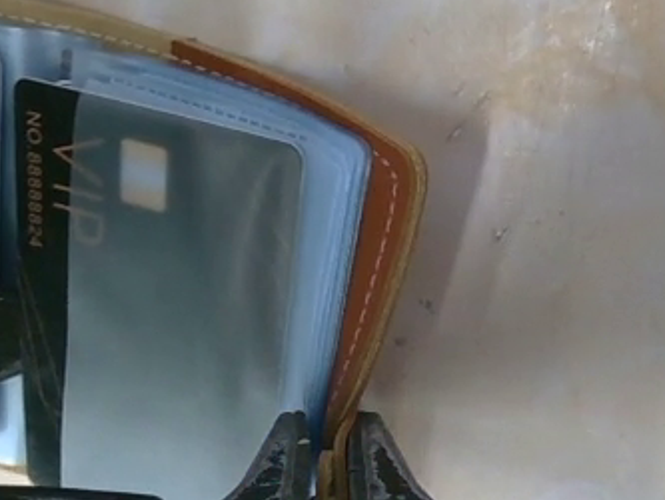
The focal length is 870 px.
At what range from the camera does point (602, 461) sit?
0.139 metres

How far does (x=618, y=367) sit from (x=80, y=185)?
0.312ft

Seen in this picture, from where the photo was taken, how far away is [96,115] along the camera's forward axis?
0.147 m

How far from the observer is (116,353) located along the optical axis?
0.160m

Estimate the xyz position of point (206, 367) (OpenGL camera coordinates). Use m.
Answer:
(-0.022, -0.021, -0.153)

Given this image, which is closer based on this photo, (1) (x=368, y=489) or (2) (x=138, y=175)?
(1) (x=368, y=489)

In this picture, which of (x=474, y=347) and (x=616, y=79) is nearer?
(x=616, y=79)

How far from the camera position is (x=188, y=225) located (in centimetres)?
14.6

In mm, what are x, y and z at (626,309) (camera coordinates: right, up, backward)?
(45, -9, -131)

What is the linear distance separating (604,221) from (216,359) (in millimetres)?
69

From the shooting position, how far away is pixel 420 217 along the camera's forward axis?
0.138 metres

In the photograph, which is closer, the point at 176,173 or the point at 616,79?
the point at 616,79

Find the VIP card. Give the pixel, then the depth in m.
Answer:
[172, 305], 0.152 m

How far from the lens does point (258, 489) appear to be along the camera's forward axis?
0.339ft

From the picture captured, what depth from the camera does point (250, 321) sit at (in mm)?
146

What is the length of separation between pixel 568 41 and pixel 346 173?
0.122 ft

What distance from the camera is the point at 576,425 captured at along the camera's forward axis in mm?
140

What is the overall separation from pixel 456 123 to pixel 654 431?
0.058m
